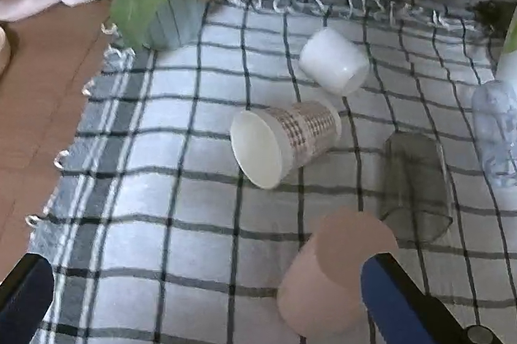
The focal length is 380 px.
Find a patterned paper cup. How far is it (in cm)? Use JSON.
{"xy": [285, 139], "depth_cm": 31.3}
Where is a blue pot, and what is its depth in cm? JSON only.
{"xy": [177, 17], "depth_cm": 45.3}
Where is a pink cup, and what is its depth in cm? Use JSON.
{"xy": [328, 273], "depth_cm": 20.1}
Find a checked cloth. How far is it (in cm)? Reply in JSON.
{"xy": [150, 286], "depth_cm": 30.3}
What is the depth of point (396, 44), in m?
0.498
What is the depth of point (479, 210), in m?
0.327
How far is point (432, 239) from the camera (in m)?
0.313
